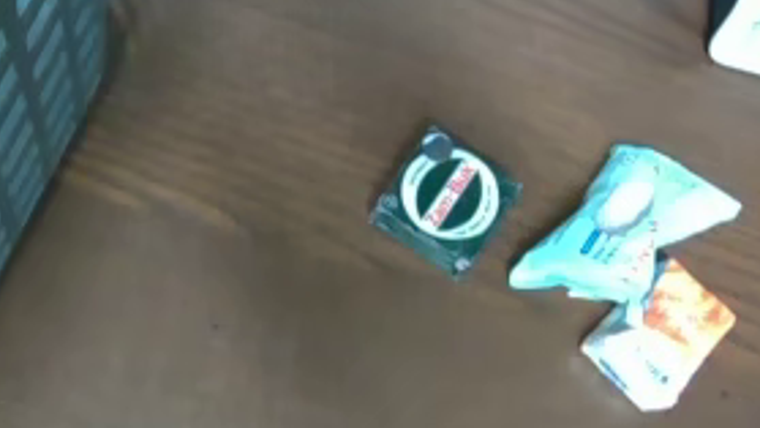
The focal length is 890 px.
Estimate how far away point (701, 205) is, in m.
0.496
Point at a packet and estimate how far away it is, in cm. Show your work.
Position in the image: (655, 205)
Edge pixels: (578, 296), (685, 168)
Size in the image = √((685 - 578)² + (296 - 168)²) = 167 px
Physical size ≈ 9.7 cm
Distance from the camera = focal length · physical size / size in the image = 890 · 9.7 / 167 = 51.7 cm
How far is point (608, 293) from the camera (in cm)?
49.0
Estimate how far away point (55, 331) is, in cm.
47.0
